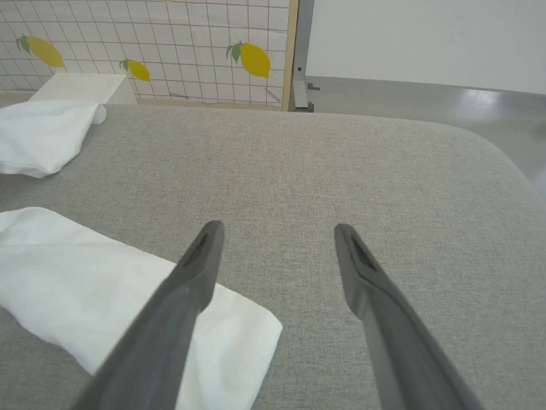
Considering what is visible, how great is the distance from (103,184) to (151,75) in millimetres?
678

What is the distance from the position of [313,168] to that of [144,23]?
0.69 m

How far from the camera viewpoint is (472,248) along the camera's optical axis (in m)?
0.25

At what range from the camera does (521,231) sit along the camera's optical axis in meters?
0.28

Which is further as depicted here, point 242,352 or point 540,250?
point 540,250

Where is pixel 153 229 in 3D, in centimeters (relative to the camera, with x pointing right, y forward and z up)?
(-9.7, 22.5, -2.0)

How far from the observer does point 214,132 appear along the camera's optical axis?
0.32 m

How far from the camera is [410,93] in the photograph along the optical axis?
1035 mm

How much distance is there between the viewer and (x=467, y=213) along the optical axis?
27.8 cm

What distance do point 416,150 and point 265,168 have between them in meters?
0.18

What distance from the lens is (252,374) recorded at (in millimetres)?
164

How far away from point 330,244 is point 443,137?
24.2 cm

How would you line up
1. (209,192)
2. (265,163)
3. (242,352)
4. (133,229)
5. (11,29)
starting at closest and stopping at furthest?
(242,352)
(133,229)
(209,192)
(265,163)
(11,29)

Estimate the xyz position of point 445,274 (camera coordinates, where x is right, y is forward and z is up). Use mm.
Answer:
(142, 232, -57)

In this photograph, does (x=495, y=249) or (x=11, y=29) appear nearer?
(x=495, y=249)

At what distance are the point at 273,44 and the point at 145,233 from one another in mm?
667

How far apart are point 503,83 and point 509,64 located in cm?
7.2

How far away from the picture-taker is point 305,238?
23.1 centimetres

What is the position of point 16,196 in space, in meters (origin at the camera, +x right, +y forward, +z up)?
(-0.234, 0.243, 0.008)

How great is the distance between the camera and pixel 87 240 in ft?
0.69

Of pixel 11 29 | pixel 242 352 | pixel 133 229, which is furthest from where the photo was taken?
pixel 11 29

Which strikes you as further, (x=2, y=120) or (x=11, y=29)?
(x=11, y=29)

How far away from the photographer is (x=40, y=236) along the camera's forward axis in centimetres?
20.6
